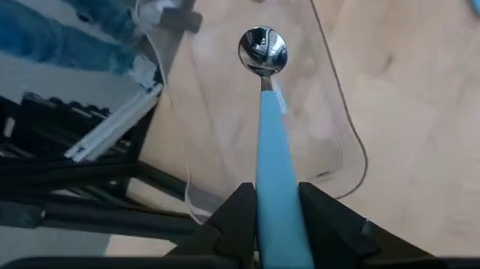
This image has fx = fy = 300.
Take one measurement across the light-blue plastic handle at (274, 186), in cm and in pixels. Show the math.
Real span ≈ 1.3 cm
Edges: (256, 190), (296, 182)
Apparent span = √((296 - 256)² + (190 - 182)²) = 41 px
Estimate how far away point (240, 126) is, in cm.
38.5
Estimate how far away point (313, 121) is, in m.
0.361
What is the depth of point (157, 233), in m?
0.265
